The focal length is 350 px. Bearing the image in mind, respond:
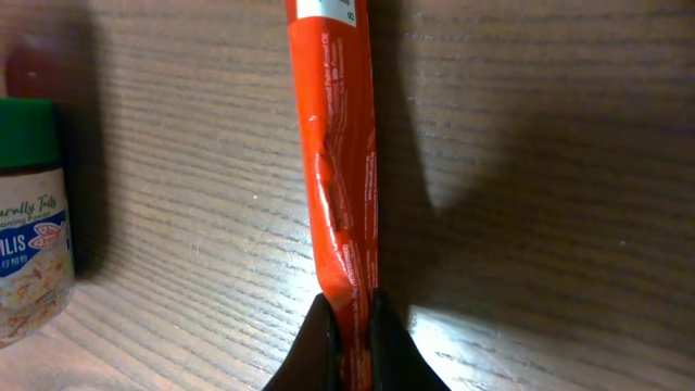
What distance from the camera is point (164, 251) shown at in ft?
0.442

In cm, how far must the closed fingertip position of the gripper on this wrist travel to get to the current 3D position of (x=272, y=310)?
3.6

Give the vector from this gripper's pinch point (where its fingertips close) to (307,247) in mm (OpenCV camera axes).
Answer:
(-11, -18, 16)

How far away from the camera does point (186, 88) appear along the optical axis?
0.386ft

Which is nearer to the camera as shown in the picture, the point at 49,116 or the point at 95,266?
the point at 49,116

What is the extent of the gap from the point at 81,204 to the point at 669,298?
0.198 meters

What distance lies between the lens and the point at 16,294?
0.385 ft

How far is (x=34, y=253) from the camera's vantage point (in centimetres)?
12.2

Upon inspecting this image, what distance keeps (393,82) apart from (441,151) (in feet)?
0.072

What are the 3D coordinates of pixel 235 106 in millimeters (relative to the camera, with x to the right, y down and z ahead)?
(-35, -28, 112)

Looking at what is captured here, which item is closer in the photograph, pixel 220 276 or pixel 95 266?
pixel 220 276

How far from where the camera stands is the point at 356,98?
0.081 m

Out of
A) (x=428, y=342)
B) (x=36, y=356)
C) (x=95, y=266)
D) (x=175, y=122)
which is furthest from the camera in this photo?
(x=36, y=356)

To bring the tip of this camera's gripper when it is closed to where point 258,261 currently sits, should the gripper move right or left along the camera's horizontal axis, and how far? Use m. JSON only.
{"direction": "left", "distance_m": 0.029}

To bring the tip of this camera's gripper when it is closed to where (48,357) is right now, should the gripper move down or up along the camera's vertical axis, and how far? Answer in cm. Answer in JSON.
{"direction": "down", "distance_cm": 4.9}

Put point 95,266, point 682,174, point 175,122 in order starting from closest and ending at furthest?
point 682,174 → point 175,122 → point 95,266

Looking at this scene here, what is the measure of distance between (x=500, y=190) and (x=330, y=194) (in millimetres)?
43

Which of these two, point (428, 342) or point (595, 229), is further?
point (428, 342)

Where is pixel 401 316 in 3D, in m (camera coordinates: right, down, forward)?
(0.017, 0.036, 0.103)

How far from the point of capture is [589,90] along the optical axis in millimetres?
77

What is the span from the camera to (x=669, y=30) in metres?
0.070

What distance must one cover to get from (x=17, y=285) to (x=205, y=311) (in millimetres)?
61

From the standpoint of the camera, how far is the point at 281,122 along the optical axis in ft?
0.349

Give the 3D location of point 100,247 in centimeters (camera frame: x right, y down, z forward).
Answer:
(-10.4, 2.3, 14.9)

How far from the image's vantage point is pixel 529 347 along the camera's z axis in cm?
9.1

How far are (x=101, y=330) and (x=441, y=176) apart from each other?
16.5cm

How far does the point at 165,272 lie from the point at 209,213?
3.5 cm
